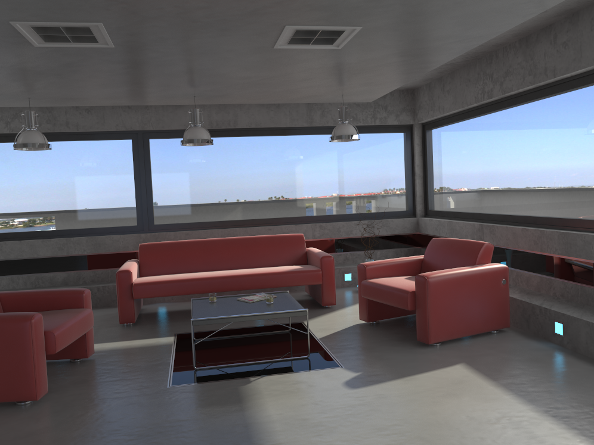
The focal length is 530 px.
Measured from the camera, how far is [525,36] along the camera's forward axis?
5.56 metres

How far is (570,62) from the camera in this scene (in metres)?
4.93

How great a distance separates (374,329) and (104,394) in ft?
9.00

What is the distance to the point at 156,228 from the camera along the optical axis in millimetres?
7784

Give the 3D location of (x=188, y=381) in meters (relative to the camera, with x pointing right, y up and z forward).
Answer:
(-0.87, -1.27, 4.23)

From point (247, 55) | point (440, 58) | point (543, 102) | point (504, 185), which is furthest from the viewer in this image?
point (504, 185)

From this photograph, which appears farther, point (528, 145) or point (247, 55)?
point (528, 145)

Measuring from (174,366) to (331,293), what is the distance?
8.17 ft

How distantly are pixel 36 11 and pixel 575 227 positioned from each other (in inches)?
194

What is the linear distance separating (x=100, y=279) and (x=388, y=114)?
4.99 meters

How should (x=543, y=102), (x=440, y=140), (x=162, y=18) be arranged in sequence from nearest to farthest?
(x=162, y=18)
(x=543, y=102)
(x=440, y=140)

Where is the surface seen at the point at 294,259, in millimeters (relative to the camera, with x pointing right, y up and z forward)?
(-37, -504, 7205)

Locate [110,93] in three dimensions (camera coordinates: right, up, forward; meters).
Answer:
(-2.05, 1.41, 5.80)

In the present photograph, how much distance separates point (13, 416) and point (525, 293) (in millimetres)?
4788

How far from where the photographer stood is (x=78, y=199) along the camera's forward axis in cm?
760

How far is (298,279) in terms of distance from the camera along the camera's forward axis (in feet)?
21.0

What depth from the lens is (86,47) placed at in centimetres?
401

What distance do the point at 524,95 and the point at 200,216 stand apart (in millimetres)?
4678

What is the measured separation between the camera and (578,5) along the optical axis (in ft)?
15.2

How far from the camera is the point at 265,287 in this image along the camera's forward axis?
20.7ft

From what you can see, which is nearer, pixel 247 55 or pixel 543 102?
pixel 247 55

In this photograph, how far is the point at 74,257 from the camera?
7487 millimetres

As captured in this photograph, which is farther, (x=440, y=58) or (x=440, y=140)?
(x=440, y=140)
